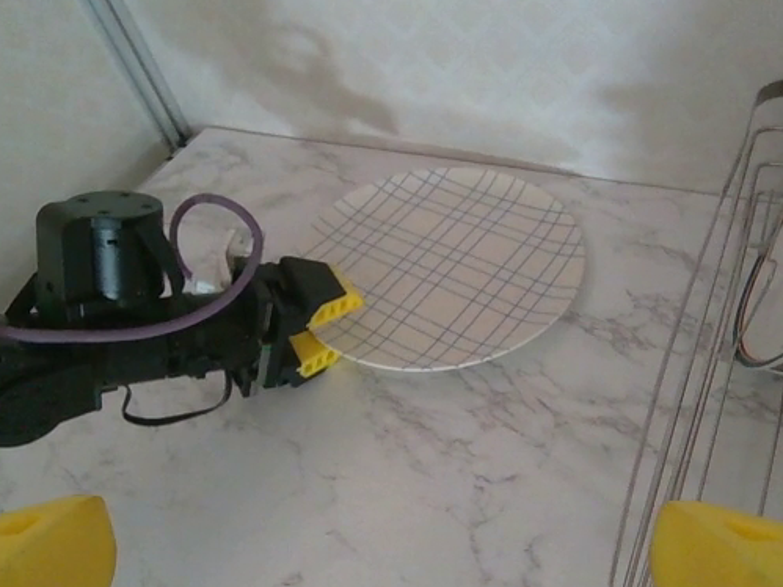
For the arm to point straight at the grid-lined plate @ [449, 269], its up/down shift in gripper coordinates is 13 centimetres down.
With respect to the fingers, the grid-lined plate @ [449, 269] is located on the right.
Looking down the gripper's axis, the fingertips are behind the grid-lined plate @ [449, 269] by 42 centimetres.
